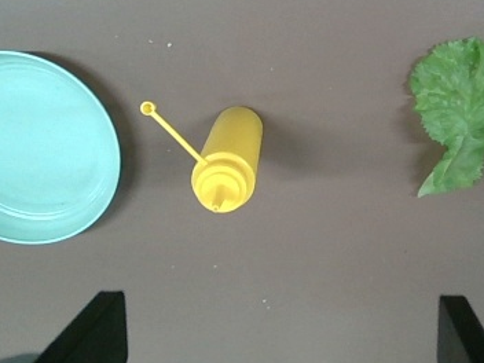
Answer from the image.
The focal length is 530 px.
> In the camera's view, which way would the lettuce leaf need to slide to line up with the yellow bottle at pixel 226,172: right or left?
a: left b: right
a
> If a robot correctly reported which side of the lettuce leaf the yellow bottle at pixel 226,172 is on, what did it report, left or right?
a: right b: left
b
